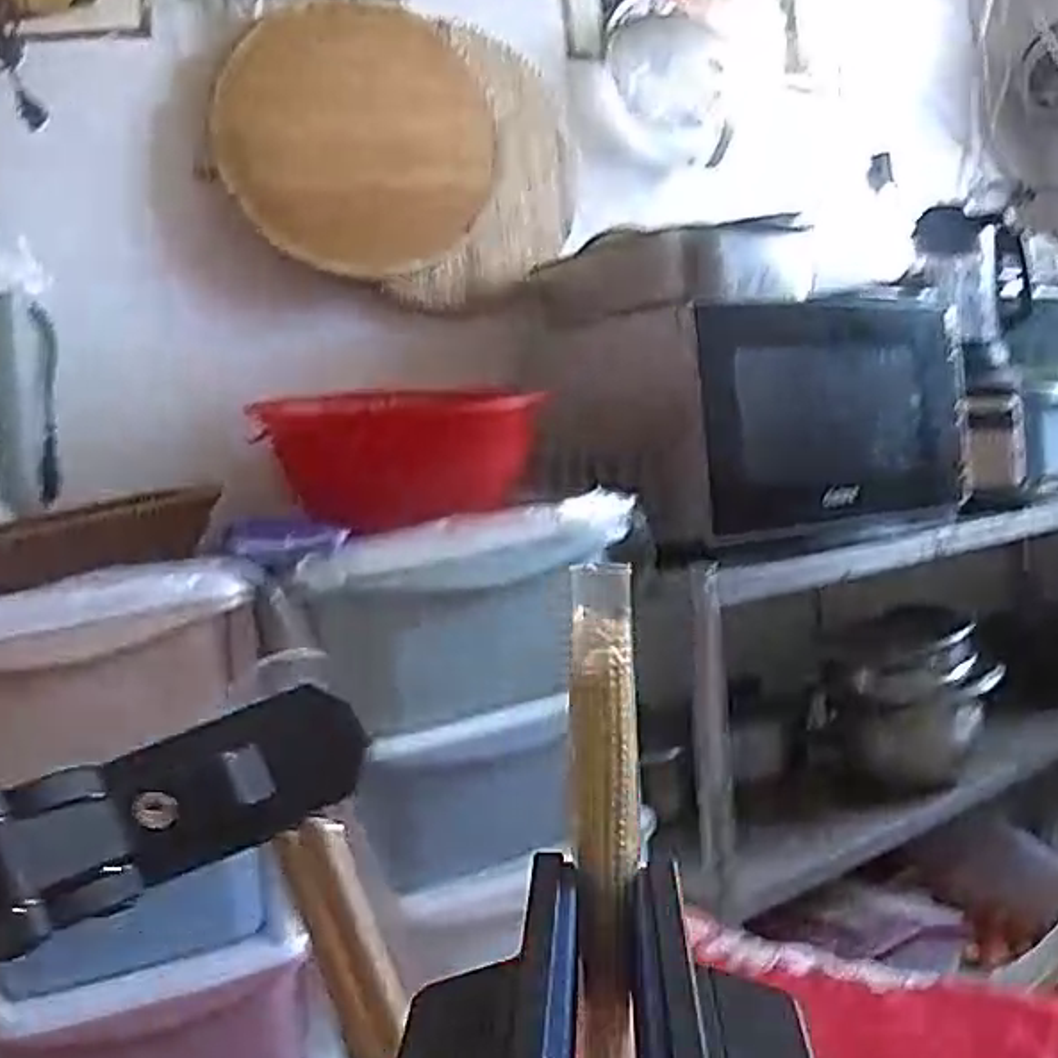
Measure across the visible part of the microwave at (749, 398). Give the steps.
Physical size ~ 26.1 cm
Edge pixels: (740, 301), (764, 543)
Size in the image = sqrt((764 - 740)**2 + (543 - 301)**2) = 243 px
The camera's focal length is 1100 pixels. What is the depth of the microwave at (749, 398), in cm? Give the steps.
Distance = focal length * physical size / size in the image = 1100 * 26.1 / 243 = 118.1 cm
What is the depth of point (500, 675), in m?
1.020
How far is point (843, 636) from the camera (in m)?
1.533
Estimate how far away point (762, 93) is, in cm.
156.8
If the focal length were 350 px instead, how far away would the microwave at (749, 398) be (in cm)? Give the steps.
Distance = focal length * physical size / size in the image = 350 * 26.1 / 243 = 37.6 cm
